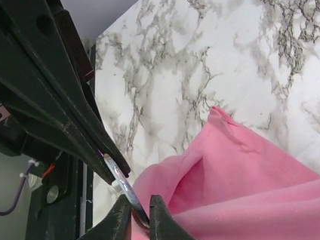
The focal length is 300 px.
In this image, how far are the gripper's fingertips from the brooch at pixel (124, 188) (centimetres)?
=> 1.3 centimetres
